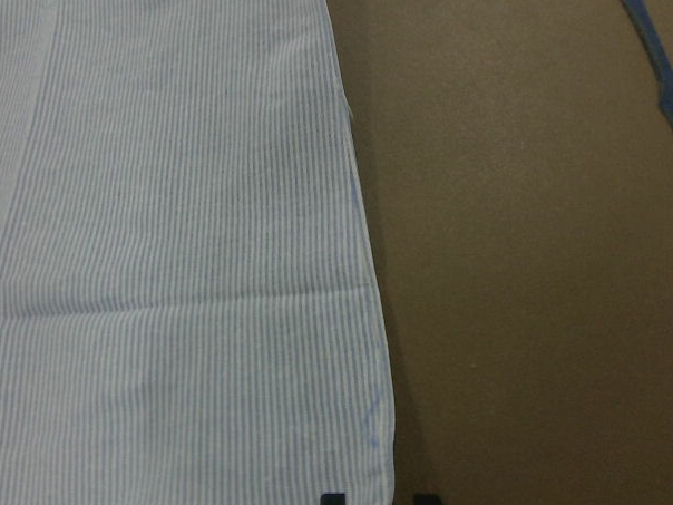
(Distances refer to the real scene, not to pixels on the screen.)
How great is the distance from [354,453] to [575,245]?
102 mm

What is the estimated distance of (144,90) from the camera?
0.795 ft

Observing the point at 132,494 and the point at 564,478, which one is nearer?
the point at 564,478

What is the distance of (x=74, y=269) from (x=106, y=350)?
40mm

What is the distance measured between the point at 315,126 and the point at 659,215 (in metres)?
0.130

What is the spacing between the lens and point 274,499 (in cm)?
16.6

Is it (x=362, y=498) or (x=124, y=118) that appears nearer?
(x=362, y=498)

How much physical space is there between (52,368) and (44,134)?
0.114 m

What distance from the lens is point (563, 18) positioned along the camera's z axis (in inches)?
8.29

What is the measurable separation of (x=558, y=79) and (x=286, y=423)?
165mm

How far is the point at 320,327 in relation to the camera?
0.183 meters

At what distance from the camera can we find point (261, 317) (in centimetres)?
18.9

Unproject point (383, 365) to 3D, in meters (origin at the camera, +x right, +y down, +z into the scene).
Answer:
(0.016, 0.038, 0.173)

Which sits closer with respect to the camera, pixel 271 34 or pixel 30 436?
pixel 30 436

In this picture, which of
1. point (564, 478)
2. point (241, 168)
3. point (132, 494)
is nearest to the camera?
point (564, 478)

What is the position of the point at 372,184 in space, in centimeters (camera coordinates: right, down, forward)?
(1.4, -2.7, 20.1)

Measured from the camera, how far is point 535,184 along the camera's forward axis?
0.188 m

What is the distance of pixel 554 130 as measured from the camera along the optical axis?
194mm

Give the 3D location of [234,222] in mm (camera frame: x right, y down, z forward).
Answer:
(-41, -12, 206)

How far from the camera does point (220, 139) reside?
0.222 metres

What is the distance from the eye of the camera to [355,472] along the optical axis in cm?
16.4

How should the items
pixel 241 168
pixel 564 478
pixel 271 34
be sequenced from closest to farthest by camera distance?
pixel 564 478, pixel 241 168, pixel 271 34
